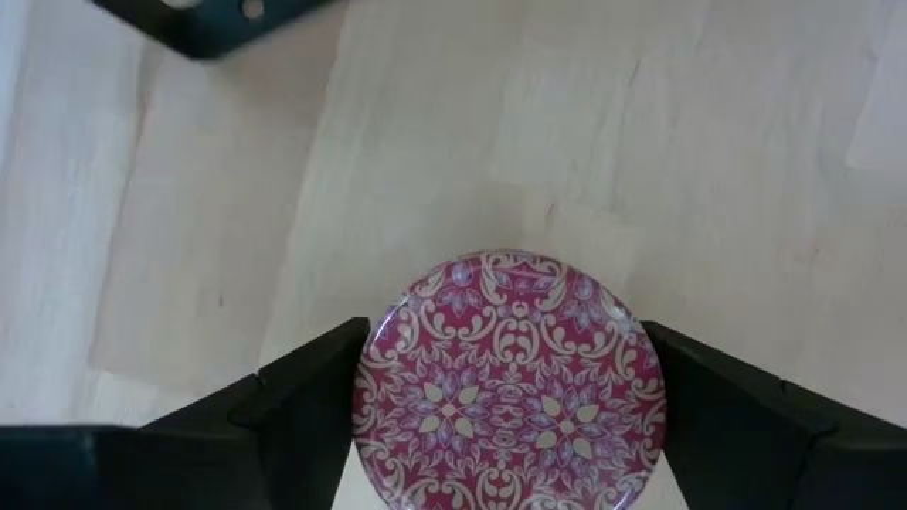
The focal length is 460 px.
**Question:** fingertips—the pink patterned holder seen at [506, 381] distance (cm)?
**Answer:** approx 2.6 centimetres

